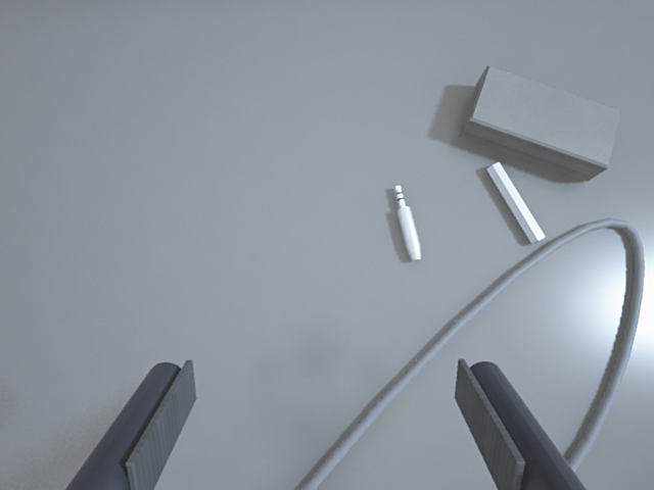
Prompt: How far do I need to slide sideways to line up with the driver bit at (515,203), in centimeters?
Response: right 10.4

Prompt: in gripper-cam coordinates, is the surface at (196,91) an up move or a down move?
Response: up

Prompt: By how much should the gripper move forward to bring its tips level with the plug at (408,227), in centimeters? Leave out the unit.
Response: 11.8

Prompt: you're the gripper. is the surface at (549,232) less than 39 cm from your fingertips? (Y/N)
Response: Y

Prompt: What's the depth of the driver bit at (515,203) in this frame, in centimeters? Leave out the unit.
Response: 22.4

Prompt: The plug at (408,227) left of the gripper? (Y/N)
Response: N

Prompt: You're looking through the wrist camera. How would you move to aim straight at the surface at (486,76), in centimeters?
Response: right 9.0, then up 9.1

